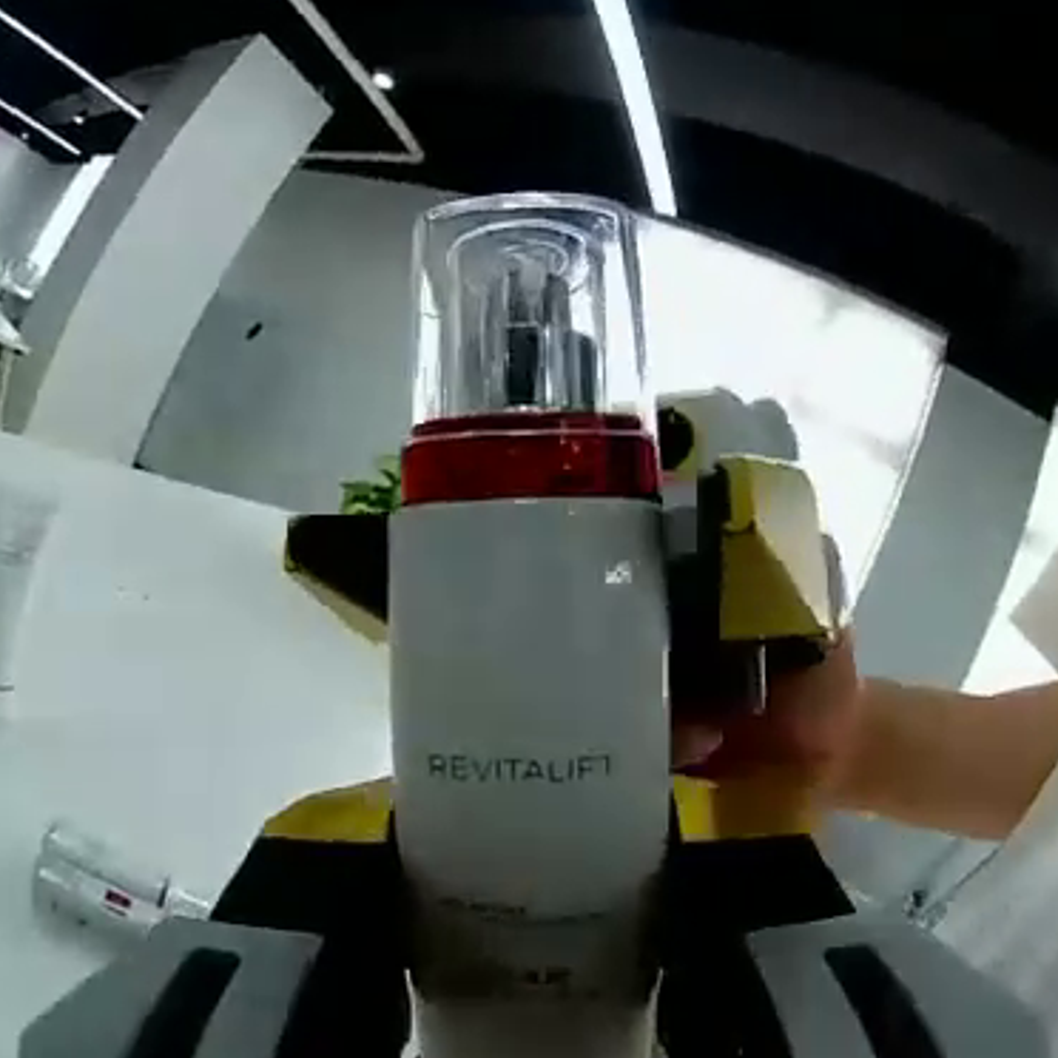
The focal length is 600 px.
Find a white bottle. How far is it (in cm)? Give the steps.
Location: (527, 547)
Edges: (394, 676), (664, 672)
Size in the image = √((664 − 394)² + (676 − 672)²) = 270 px
Actual size ≈ 3.7 cm
Distance = focal length × actual size ÷ size in the image = 600 × 3.7 ÷ 270 = 8.2 cm
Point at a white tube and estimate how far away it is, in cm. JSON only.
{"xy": [21, 513], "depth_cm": 29.5}
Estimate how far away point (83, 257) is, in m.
2.046
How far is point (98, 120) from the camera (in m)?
3.592
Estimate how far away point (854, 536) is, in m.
2.316
